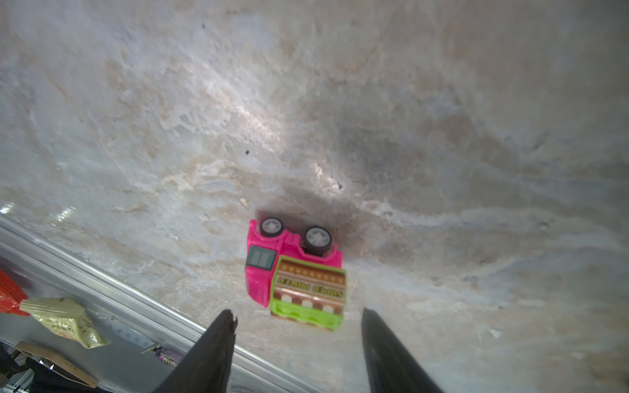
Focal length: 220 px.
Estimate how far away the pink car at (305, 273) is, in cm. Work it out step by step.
True size ≈ 4.2 cm
Opposite edges: (246, 262), (346, 282)
Apparent size = √((346 - 246)² + (282 - 262)²) = 102 px
Distance from the camera = focal length × true size / apparent size = 220 × 4.2 / 102 = 9.1 cm
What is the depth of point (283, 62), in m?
0.071
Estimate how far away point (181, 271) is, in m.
0.158
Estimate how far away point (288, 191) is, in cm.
9.9
